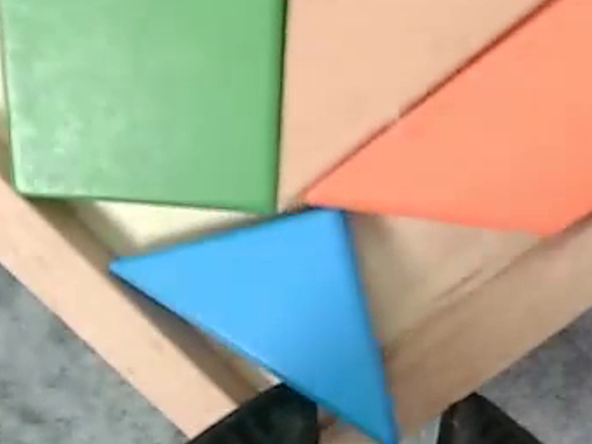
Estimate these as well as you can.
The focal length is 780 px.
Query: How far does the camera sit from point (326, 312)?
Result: It's about 11.8 centimeters away.
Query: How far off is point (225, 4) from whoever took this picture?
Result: It's 11.0 centimeters away.
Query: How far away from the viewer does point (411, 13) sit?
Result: 10.6 centimeters, roughly.
